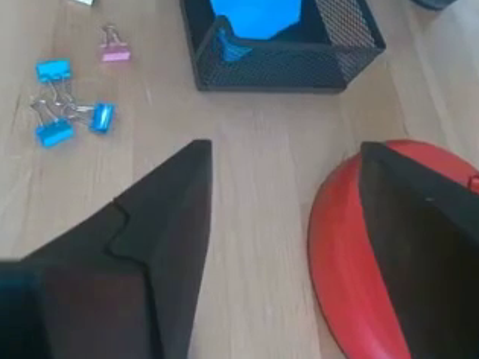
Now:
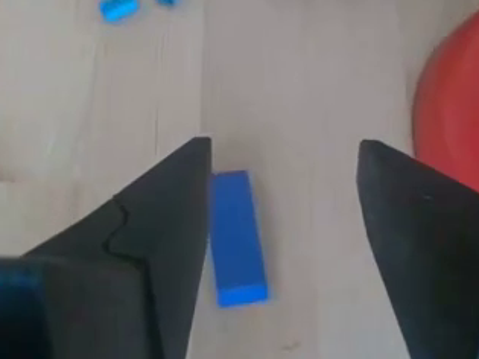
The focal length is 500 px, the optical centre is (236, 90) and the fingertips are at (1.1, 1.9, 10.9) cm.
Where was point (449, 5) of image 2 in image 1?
[328, 149]
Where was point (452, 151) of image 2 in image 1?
[339, 267]
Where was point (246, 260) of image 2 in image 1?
out of view
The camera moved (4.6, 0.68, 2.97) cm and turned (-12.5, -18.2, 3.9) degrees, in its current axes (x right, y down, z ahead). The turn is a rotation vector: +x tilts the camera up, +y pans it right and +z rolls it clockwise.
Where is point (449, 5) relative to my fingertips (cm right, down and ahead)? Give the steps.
In image 1: (328, 149)
Lens distortion: small
With the camera's turn undone = (328, 149) rotated by (12.5, 18.2, -3.9) degrees = (510, 26)
Parallax in x = 510 - 449 = 61 px
Pixels from centre = 510 - 236 = 274 px
Depth = (focal length · move right - pixels from centre · move ahead) / parallax = (500 · 4.6 - 274 · 2.97) / 61 = (2300 - 813.78) / 61 = 1486.22 / 61 = 24.4 cm
Right of the camera = (x - centre x) · depth / focal length = (449 - 236) · 24.4 / 500 = 10.4 cm
Down from the camera = (y - centre y) · depth / focal length = (5 - 90) · 24.4 / 500 = -4.1 cm
From the fingertips = (right, down, depth) - fingertips = (10.4, -4.1, 24.4) - (1.1, 1.9, 10.9) = (9.3, -6.0, 13.5) cm
Between the fingers? no
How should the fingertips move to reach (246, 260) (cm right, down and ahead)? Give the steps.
In image 1: out of view, so can't triangulate
Depth ≈ 18.9 cm
Right of the camera = (x - centre x) · depth / focal length = (246 - 236) · 18.9 / 500 = 0.4 cm
Down from the camera = (y - centre y) · depth / focal length = (260 - 90) · 18.9 / 500 = 6.4 cm
From the fingertips = (right, down, depth) - fingertips = (0.4, 6.4, 18.9) - (1.1, 1.9, 10.9) = (-0.7, 4.5, 8.0) cm
Between the fingers? no
